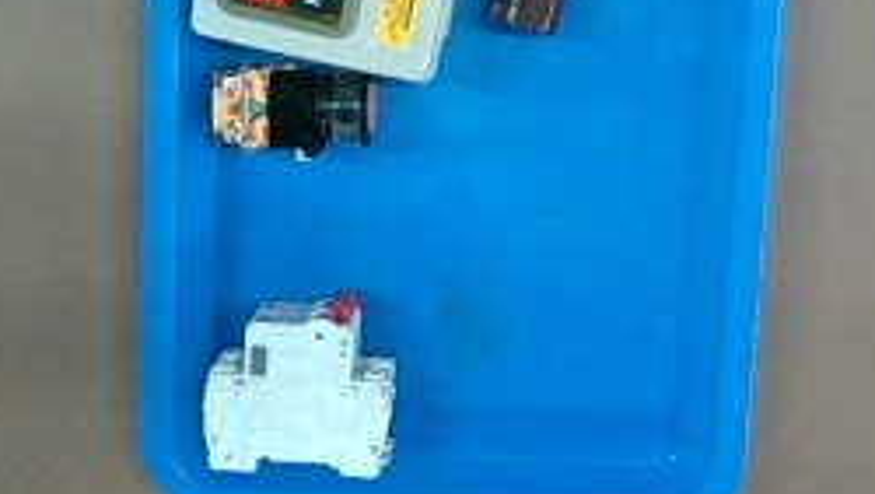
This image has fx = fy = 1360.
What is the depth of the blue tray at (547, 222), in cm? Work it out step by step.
True span: about 26.2 cm
Opposite edges: (144, 125), (766, 157)
Apparent span = sqrt((766 - 144)^2 + (157 - 125)^2) = 623 px
Distance from the camera = focal length * true span / apparent span = 1360 * 26.2 / 623 = 57.2 cm
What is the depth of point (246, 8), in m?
0.54
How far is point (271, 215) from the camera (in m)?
0.60
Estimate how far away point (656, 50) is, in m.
0.59
